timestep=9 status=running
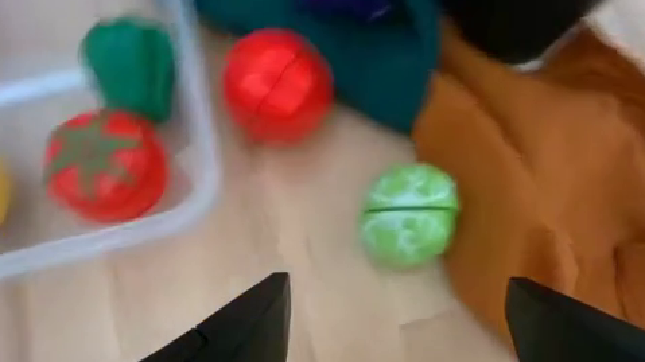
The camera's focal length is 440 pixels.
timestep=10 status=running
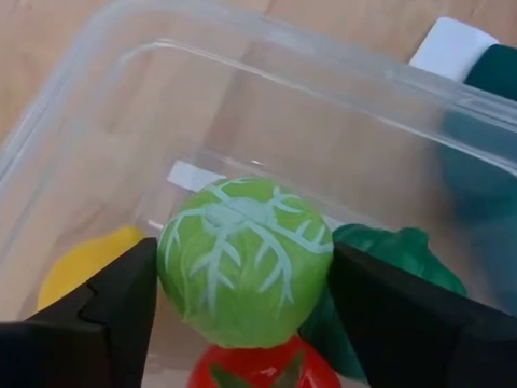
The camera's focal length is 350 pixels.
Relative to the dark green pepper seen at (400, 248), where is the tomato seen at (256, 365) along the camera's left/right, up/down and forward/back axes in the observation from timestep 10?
left 4.9 centimetres, down 3.4 centimetres, back 1.0 centimetres
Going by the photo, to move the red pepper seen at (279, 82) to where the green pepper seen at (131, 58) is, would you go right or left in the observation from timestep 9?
left
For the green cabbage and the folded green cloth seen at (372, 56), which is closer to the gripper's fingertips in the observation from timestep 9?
the green cabbage
